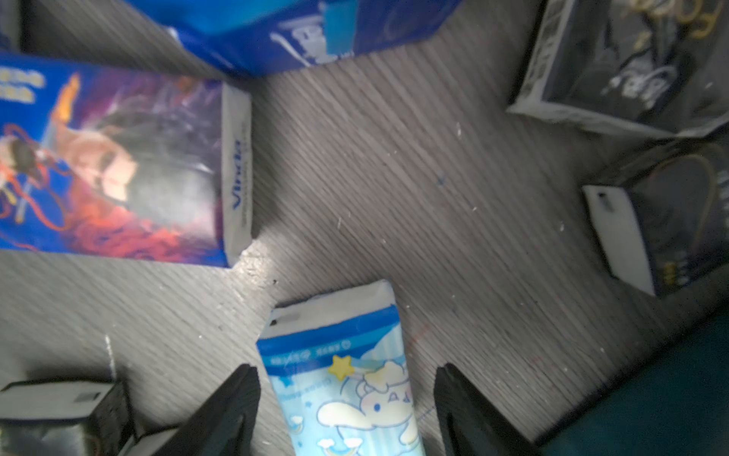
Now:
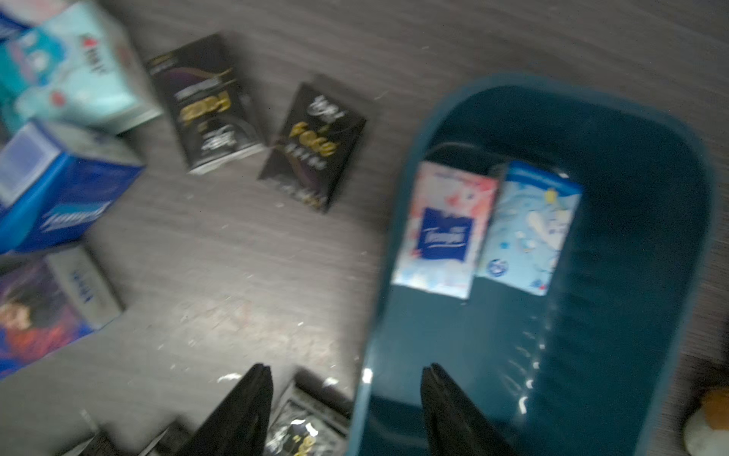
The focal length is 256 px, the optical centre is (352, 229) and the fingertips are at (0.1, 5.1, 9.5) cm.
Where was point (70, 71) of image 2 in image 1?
out of view
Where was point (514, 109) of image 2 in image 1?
out of view
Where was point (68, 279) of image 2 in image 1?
[229, 152]
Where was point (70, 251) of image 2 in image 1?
[243, 97]
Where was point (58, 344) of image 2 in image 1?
[156, 255]
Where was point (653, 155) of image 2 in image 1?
out of view
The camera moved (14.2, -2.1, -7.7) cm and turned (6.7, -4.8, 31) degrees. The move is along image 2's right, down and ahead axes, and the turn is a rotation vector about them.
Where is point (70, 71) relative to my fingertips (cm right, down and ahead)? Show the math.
Match in image 1: out of view, so can't triangulate
Depth ≈ 13.9 cm
Right of the camera ≈ -15.4 cm
Down from the camera ≈ -8.0 cm
Offset = (right, down, depth) − fingertips = (-15.4, -8.0, 13.9) − (0.1, 5.1, 9.5) = (-15.5, -13.1, 4.4) cm
If I closed now, would that point be between the fingertips? no
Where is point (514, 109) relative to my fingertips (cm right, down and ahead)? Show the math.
Match in image 1: out of view, so can't triangulate
Depth ≈ 13.6 cm
Right of the camera ≈ 8.6 cm
Down from the camera ≈ -6.0 cm
Offset = (right, down, depth) − fingertips = (8.6, -6.0, 13.6) − (0.1, 5.1, 9.5) = (8.5, -11.1, 4.1) cm
If I closed now, would that point be between the fingertips? no
